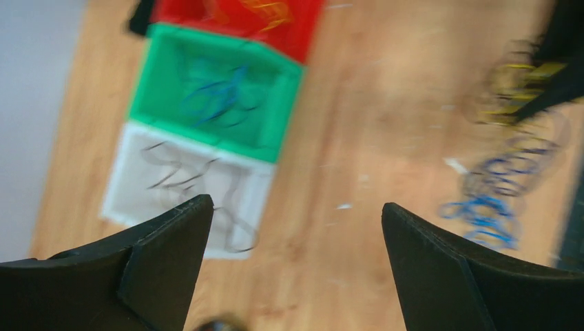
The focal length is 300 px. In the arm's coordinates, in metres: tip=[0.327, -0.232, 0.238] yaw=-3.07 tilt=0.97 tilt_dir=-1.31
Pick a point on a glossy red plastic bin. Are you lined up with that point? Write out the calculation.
Glossy red plastic bin: at (276, 22)
Where the gripper would land if it went straight down: (346, 196)
Offset right in the image ≈ -0.089 m
Offset up in the image ≈ 0.224 m
Image right, in the arm's axes = (cos(yaw), sin(yaw)) = (cos(-3.07), sin(-3.07)) = (-0.997, -0.072)
Image up, in the arm's axes = (-sin(yaw), cos(yaw)) = (0.072, -0.997)
Move = offset right × image right + offset up × image up = -0.089 × (-0.997, -0.072) + 0.224 × (0.072, -0.997) = (0.105, -0.217) m
Target = tip + move = (0.327, -0.232) + (0.105, -0.217) = (0.432, -0.449) m
Length of the move = √(0.105² + (-0.217)²) = 0.241 m
Lined up (within 0.02 m)? 0.241 ≥ 0.02, so no
